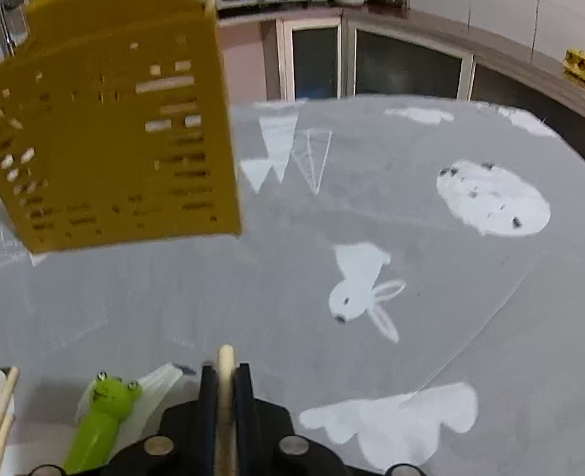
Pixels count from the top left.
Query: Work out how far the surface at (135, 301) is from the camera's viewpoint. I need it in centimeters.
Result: Somewhere near 17.8 cm.
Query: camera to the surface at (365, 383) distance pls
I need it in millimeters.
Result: Somewhere near 148 mm.
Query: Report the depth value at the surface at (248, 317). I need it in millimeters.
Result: Its depth is about 173 mm.
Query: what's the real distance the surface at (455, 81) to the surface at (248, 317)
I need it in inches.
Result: It's about 47.2 in.
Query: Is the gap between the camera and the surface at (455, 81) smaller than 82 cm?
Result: No
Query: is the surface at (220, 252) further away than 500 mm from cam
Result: No
